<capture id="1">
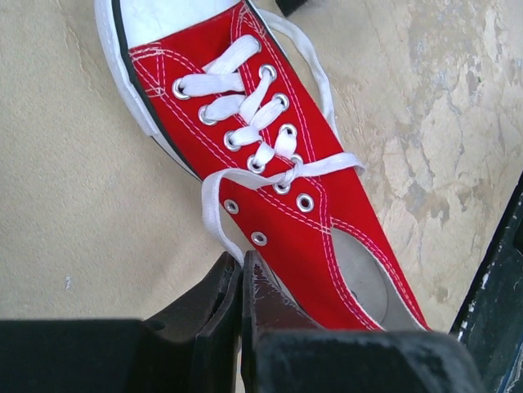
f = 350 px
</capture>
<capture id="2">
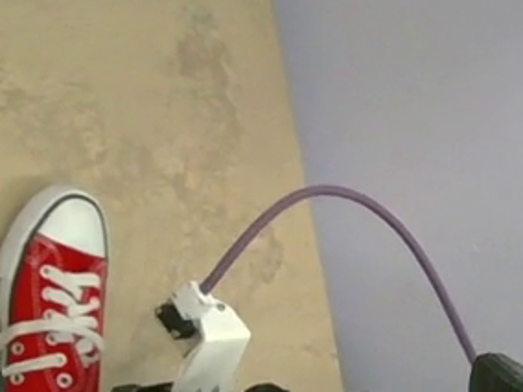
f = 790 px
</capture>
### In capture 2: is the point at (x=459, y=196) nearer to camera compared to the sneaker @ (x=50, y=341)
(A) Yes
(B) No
B

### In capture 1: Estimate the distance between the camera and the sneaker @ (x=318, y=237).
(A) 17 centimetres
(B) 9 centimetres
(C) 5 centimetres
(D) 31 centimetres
A

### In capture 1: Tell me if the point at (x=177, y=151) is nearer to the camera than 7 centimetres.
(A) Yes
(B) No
B

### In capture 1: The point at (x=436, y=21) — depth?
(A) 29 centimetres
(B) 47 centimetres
A

